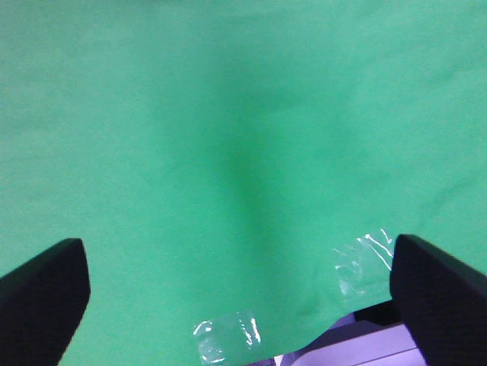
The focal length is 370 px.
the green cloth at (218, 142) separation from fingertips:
22.7 centimeters
